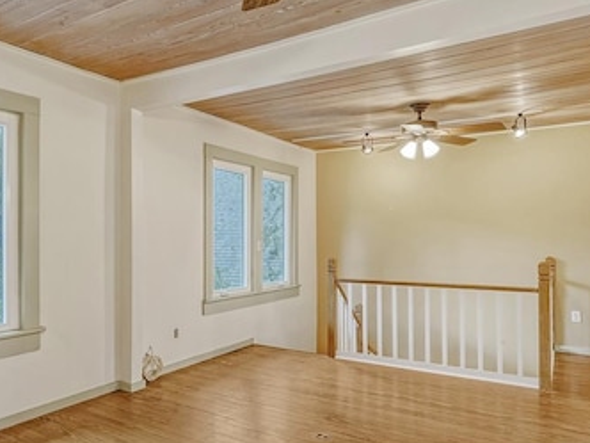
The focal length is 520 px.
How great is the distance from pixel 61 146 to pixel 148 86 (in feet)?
2.90

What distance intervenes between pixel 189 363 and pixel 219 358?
0.43 m

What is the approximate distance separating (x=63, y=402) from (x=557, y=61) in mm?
4284

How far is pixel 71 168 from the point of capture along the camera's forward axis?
374cm

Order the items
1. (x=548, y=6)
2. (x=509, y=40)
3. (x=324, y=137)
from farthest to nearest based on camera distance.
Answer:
(x=324, y=137)
(x=509, y=40)
(x=548, y=6)

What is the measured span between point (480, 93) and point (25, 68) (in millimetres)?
3688

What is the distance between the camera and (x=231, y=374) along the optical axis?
4783 mm

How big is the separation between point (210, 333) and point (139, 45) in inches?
119

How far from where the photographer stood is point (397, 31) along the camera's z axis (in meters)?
3.15

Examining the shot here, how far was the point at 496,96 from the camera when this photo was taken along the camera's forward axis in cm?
500

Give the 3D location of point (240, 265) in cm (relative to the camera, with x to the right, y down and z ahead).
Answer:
(-65, 52, 597)

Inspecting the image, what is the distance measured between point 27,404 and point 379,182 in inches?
209

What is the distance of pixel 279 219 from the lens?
6832 millimetres

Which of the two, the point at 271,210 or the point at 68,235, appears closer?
the point at 68,235

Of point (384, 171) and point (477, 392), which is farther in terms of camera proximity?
point (384, 171)

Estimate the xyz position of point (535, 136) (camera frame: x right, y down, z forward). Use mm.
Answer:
(2648, -952, 6645)

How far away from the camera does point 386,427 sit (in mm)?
3685

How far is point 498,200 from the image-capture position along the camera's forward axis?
676 centimetres

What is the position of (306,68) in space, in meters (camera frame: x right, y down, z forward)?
(0.05, -0.97, 3.42)

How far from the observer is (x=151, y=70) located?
3.94m

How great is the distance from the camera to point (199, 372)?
4.79m

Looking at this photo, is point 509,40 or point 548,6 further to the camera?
point 509,40

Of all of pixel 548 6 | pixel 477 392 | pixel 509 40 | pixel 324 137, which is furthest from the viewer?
pixel 324 137
